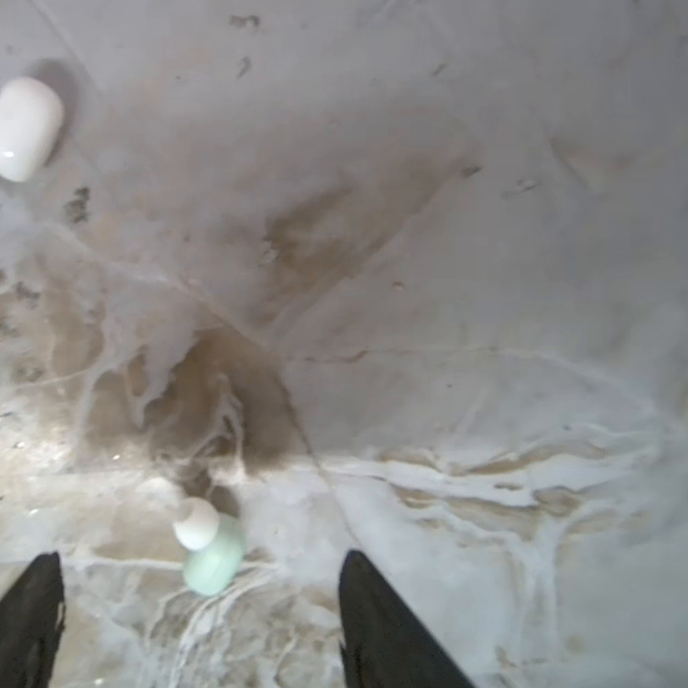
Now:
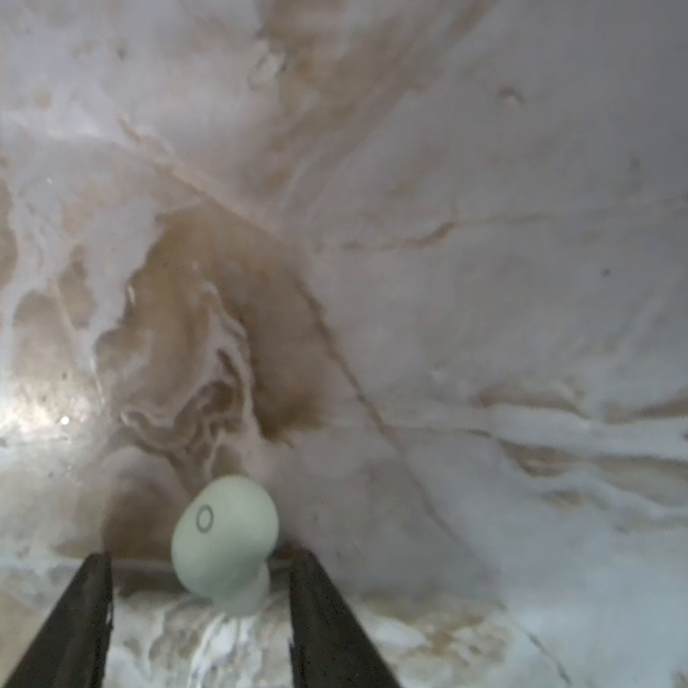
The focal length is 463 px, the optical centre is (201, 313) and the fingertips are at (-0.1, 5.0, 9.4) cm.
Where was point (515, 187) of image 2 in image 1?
[400, 334]
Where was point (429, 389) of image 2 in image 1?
[350, 449]
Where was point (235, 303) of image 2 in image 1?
[237, 387]
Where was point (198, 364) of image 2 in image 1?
[210, 424]
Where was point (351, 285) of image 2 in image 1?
[307, 382]
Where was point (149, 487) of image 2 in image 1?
[167, 507]
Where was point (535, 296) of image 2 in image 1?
[411, 396]
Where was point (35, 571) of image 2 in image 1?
[75, 568]
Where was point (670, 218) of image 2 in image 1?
[482, 359]
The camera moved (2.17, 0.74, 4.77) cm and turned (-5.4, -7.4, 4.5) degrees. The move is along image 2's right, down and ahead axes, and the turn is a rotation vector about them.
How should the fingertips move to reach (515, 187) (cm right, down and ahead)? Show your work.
Same point in image 1: (400, 334)
Lens distortion: small, but non-square pixels can throw off triangulation
Depth ≈ 7.4 cm
Right of the camera = (x − centre x) × depth ÷ focal length = (515 − 201) × 7.4 ÷ 463 = 5.0 cm
Down from the camera = (y − centre y) × depth ÷ focal length = (187 − 313) × 7.4 ÷ 463 = -2.0 cm
From the fingertips = (right, down, depth) − fingertips = (5.0, -2.0, 7.4) − (-0.1, 5.0, 9.4) = (5.1, -7.0, -2.0) cm
Would the fingertips close on that exact spot? no
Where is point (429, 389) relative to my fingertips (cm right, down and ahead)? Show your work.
Same point in image 1: (350, 449)
Lens distortion: small
Without the rotation = (350, 449) rotated by (5.4, 7.4, -4.5) degrees = (424, 394)
Parallax in x = 424 − 429 = -5 px, too small to triangulate
Depth ≈ 8.5 cm
Right of the camera = (x − centre x) × depth ÷ focal length = (429 − 201) × 8.5 ÷ 463 = 4.2 cm
Down from the camera = (y − centre y) × depth ÷ focal length = (389 − 313) × 8.5 ÷ 463 = 1.4 cm
From the fingertips = (right, down, depth) − fingertips = (4.2, 1.4, 8.5) − (-0.1, 5.0, 9.4) = (4.3, -3.6, -0.9) cm
Would the fingertips close on that exact spot? no
